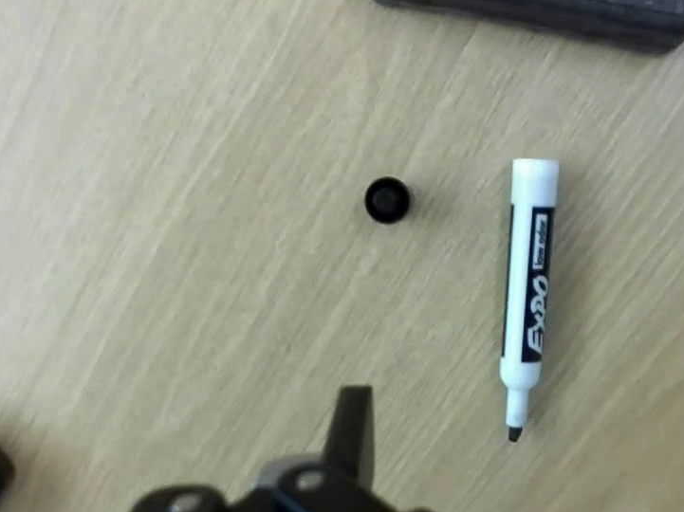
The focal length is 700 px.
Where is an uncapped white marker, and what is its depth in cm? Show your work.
Location: (528, 276)
Opposite edges: (514, 440), (536, 159)
Size in pixels = √((536 − 514)² + (440 − 159)²) = 282 px
Actual size ≈ 12.2 cm
Depth = focal length × actual size ÷ size in pixels = 700 × 12.2 ÷ 282 = 30.3 cm
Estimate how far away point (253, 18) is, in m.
0.30
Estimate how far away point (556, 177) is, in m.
0.28
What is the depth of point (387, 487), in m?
0.33
